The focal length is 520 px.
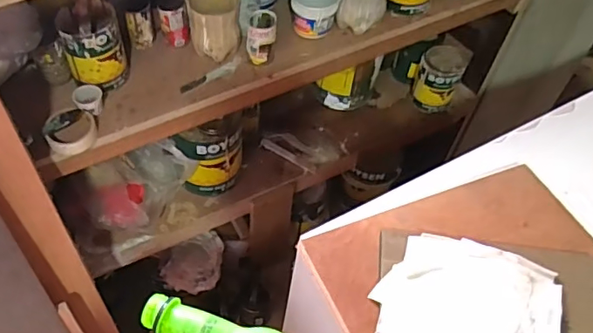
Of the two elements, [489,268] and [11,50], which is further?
[11,50]

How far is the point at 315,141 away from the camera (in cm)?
143.7

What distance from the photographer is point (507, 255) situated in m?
0.594

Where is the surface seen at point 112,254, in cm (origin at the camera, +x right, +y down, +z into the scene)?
(-42.0, 20.1, 112.3)

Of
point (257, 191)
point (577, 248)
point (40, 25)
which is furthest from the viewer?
point (257, 191)

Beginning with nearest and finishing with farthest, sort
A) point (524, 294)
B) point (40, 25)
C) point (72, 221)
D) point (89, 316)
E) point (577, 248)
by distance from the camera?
point (524, 294) < point (577, 248) < point (40, 25) < point (89, 316) < point (72, 221)

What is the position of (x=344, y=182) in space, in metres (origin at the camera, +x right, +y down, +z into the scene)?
(0.147, 0.057, 1.747)

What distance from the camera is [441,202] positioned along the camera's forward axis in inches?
25.87

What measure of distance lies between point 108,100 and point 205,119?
0.618 feet

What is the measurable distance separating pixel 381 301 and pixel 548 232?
22.4cm

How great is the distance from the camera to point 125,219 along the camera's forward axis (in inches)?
40.75

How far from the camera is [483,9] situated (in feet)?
4.021

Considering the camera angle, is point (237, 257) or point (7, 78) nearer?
point (7, 78)

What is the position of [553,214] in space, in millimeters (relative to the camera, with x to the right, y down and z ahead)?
(295, 59, 661)

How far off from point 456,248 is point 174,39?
26.15 inches

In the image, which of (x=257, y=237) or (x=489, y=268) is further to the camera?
(x=257, y=237)

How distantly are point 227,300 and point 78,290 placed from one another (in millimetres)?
476

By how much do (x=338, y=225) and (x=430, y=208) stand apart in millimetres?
112

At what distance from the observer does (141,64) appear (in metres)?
0.991

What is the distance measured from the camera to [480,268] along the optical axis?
0.584 meters

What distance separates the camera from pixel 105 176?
1.055 metres

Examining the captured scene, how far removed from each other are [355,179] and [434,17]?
67.5cm

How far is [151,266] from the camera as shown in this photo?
51.48 inches
